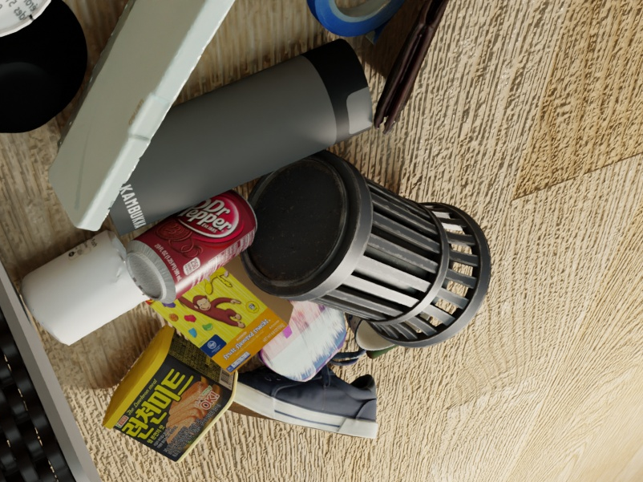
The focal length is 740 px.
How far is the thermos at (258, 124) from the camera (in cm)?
62.6
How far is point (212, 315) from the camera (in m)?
0.72
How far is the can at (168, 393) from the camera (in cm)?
84.1
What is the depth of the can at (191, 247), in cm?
64.9
